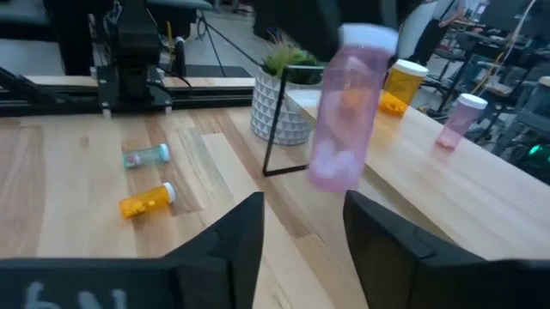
> What's the distance from the claw tips to the pink medicine bottle at <348, 112>? Round it.
around 0.04 m
